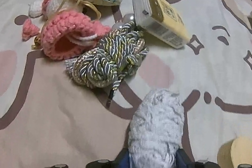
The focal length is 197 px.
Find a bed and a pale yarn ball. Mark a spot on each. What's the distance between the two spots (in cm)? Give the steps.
Bed: pixel (22, 126), depth ≈ 15.0 cm
Pale yarn ball: pixel (156, 134), depth ≈ 14.1 cm
Offset in the image plane ≈ 12.2 cm
Depth offset = 15.0 - 14.1 = 0.9 cm
Distance = √(offset in the image plane² + depth offset²) = √(12.2² + 0.9²) = 12.2 cm
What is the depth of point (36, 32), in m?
0.19
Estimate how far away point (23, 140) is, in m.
0.15
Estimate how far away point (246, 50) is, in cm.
27.9
